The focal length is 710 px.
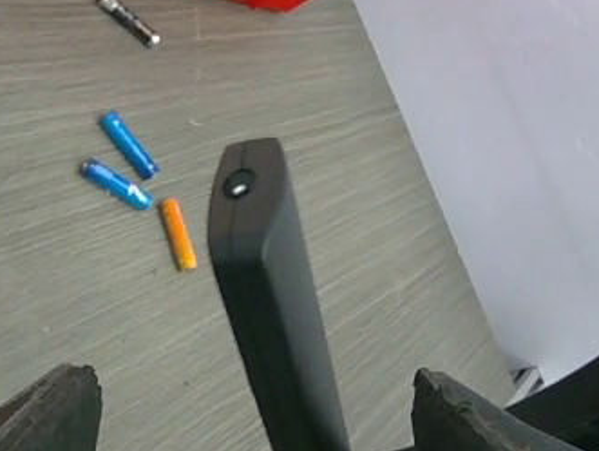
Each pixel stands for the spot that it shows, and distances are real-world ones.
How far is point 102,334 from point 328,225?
9.03 inches

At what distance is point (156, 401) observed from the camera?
0.37m

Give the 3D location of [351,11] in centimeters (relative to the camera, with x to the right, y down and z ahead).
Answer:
(4.8, -19.8, 68.9)

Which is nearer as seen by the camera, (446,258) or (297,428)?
(297,428)

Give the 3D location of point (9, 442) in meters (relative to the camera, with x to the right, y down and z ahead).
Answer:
(-0.041, 0.031, 0.097)

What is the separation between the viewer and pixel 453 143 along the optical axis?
711 mm

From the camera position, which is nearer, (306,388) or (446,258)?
(306,388)

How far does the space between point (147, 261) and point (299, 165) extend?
0.18 m

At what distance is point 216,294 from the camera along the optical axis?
42.9 cm

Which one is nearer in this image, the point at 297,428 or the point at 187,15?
the point at 297,428

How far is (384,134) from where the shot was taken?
0.66 m

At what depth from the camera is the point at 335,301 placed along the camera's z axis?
518mm

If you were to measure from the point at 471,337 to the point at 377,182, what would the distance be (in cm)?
17.3

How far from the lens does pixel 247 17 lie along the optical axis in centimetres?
55.4

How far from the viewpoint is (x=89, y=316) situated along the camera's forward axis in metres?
0.36

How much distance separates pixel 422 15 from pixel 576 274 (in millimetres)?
285

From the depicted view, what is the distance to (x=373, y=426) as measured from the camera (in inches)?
19.76

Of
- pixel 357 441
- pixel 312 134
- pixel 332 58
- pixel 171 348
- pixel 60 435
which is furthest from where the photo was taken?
pixel 332 58

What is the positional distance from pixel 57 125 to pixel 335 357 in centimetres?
24.1

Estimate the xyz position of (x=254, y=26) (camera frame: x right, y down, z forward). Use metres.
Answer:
(-0.035, -0.150, 0.557)

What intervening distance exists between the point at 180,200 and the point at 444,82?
36.3 cm

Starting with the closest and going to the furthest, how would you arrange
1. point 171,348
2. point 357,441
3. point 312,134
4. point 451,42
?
point 171,348, point 357,441, point 312,134, point 451,42

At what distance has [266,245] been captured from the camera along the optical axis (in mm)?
111
